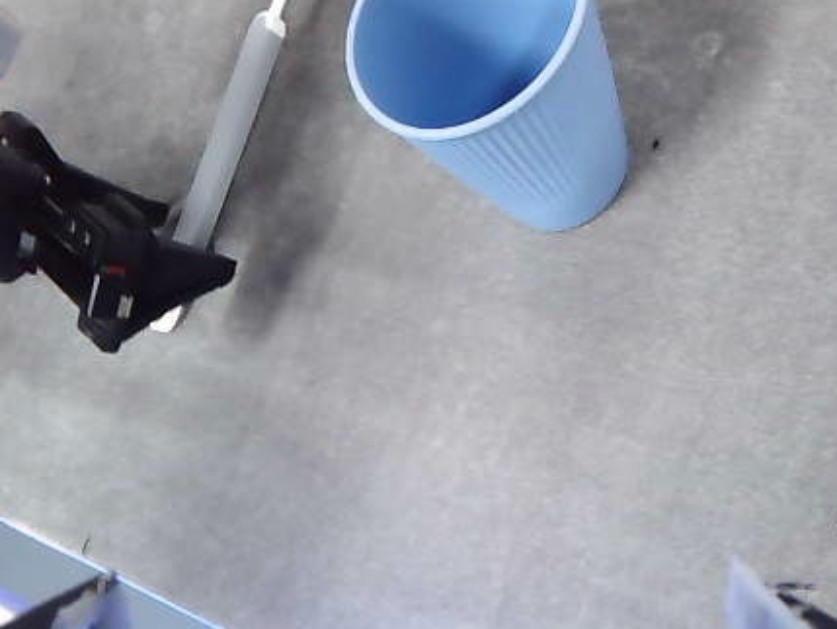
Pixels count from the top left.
Distance between end-effector fingertips and the light blue ribbed cup seen at x=480, y=63 (millimetres)?
275 millimeters
